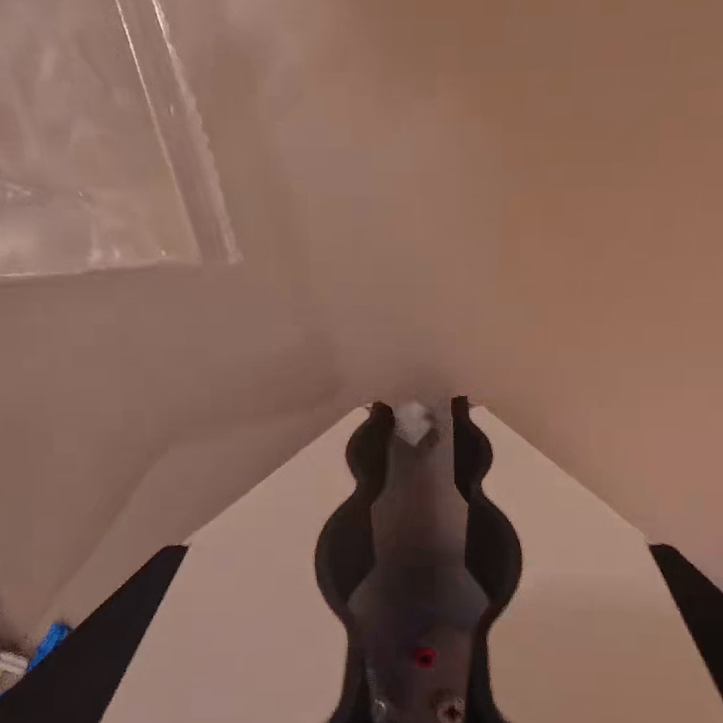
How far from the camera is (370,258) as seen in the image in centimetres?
16.0

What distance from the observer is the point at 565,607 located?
0.08 m

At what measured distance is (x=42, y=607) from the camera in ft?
0.58

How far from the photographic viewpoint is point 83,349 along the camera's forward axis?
17.1 cm

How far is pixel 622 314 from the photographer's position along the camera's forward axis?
152 millimetres

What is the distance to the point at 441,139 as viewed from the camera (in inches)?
6.13

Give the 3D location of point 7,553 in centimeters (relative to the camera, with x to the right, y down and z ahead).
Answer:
(-8.8, 5.1, 17.8)

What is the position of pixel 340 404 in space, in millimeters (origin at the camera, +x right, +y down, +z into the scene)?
(-4, 12, 163)

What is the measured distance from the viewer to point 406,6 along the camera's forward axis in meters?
0.15

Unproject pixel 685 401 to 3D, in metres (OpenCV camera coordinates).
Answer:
(0.074, 0.010, 0.151)

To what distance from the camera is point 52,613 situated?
0.18 m

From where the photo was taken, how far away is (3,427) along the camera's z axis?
17.5cm
